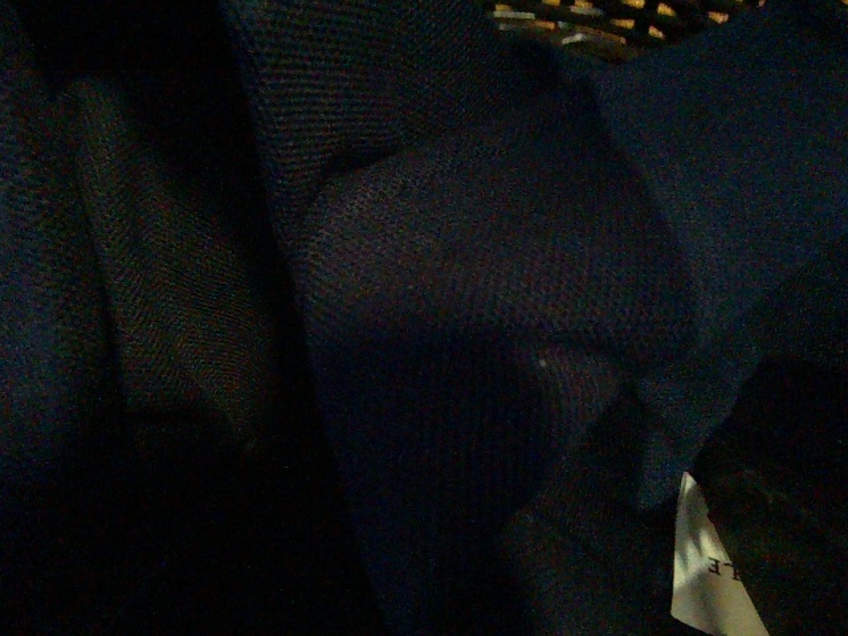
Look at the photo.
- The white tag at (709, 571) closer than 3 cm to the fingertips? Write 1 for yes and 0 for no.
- 0
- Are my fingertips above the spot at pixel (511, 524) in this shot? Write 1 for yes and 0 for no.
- 1.
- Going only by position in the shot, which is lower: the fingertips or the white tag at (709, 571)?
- In the shot, the white tag at (709, 571) appears lower than the fingertips.
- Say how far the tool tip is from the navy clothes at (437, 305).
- Distance is 4.8 cm.
